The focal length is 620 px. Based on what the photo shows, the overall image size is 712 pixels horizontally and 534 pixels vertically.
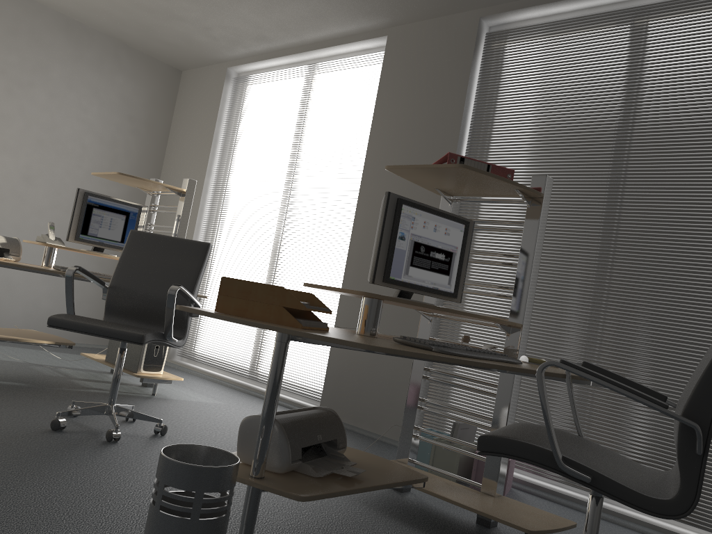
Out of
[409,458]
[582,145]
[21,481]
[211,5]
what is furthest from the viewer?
[211,5]

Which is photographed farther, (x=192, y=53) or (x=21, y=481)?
(x=192, y=53)

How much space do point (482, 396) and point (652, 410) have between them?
3.17 feet

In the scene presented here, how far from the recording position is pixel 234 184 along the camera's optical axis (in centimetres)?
594

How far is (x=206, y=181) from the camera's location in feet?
19.6

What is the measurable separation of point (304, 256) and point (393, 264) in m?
2.73

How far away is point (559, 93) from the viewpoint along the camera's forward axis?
3792 mm

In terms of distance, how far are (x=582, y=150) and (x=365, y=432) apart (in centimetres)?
228

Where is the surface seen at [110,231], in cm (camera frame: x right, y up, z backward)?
(-176, 26, -443)

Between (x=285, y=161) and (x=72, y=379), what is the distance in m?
2.43

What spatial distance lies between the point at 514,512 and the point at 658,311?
1.43m

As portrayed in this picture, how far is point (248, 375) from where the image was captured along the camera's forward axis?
5.16 m

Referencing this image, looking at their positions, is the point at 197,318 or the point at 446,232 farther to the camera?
the point at 197,318

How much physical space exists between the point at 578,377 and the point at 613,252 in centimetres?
148

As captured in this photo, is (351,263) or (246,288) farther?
(351,263)

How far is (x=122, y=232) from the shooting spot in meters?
4.49

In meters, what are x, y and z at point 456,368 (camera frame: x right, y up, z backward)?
(0.64, -0.64, -3.92)

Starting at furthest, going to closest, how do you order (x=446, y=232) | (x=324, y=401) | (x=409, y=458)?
(x=324, y=401) > (x=409, y=458) > (x=446, y=232)

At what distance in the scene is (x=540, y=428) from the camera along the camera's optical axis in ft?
6.54

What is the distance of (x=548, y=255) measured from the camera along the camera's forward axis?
3662 millimetres

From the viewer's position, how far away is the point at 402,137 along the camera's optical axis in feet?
14.6

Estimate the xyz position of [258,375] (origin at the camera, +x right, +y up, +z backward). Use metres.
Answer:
(-0.81, -0.90, -5.09)

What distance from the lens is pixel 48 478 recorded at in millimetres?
2296
